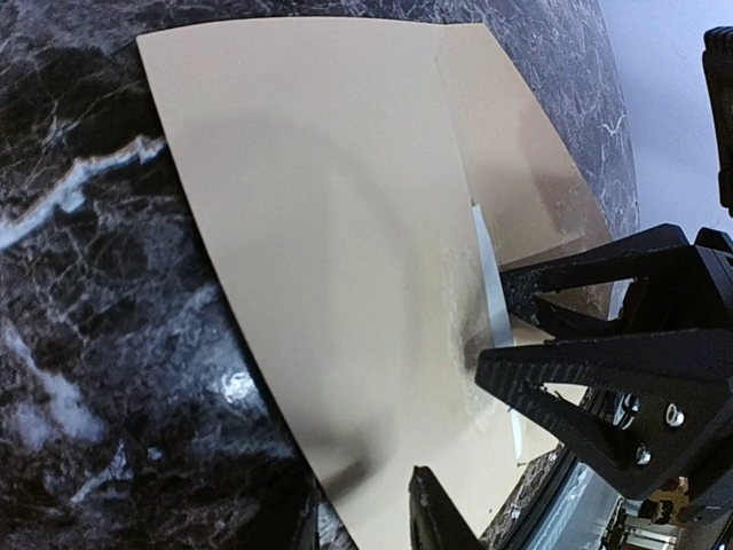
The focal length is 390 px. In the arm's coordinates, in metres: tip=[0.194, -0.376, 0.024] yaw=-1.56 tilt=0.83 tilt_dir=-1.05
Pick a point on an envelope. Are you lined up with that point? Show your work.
Envelope: pixel (337, 143)
Going straight down, the gripper lands at: (345, 474)
Offset right in the picture ≈ 0.000 m
Offset up in the picture ≈ 0.086 m
Picture right, in the arm's axes = (cos(yaw), sin(yaw)) = (cos(-1.56), sin(-1.56)) = (0.011, -1.000)
Picture up, in the arm's axes = (-sin(yaw), cos(yaw)) = (1.000, 0.011)
Move = offset right * picture right + offset up * picture up = 0.000 * (0.011, -1.000) + 0.086 * (1.000, 0.011) = (0.086, 0.001) m
Goal = tip + move = (0.194, -0.376) + (0.086, 0.001) = (0.280, -0.375) m
Length of the move = sqrt(0.086^2 + 0.001^2) = 0.086 m
Lined up (within 0.02 m)? 0.086 >= 0.02, so no
